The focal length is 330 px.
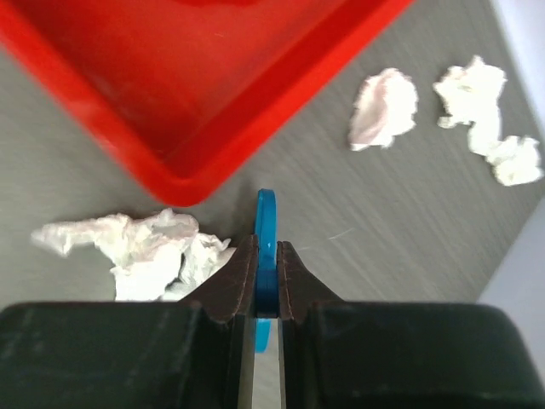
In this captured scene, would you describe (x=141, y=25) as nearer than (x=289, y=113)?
No

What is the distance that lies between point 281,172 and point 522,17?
365 millimetres

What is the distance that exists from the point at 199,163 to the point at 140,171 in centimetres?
3.2

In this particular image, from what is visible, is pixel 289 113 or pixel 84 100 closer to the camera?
pixel 84 100

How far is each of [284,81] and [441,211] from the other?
0.857 feet

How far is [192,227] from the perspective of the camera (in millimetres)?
233

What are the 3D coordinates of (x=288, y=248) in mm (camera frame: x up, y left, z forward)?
(-16, -5, 125)

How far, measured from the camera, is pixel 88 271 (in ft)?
0.708

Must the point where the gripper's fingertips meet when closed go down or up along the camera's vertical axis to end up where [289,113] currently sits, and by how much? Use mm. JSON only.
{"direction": "up", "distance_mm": 67}

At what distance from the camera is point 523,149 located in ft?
1.231

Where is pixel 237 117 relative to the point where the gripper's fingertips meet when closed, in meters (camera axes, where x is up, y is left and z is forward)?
(0.071, 0.019, 0.052)

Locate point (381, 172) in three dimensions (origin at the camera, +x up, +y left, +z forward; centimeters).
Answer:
(3.0, -10.3, 32.1)

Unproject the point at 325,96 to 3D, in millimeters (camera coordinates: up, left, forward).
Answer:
(91, -44, 283)

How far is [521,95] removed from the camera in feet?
1.354

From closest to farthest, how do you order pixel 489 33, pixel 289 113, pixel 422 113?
1. pixel 289 113
2. pixel 422 113
3. pixel 489 33

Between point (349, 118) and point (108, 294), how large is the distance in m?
0.237

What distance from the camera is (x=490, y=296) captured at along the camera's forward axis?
468 mm

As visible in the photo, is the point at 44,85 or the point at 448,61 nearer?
the point at 44,85

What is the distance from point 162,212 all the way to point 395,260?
239 millimetres

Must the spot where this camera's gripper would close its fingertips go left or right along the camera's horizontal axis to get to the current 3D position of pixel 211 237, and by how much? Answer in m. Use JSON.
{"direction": "left", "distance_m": 0.042}

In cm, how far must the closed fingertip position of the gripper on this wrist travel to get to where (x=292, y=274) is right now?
5.3

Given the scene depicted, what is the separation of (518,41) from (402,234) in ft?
0.948

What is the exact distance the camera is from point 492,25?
1.220ft

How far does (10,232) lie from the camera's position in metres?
0.195

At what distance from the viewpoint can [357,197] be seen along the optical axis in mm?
311

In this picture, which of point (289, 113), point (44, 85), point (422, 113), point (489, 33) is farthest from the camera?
point (489, 33)

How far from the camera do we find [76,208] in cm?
20.9
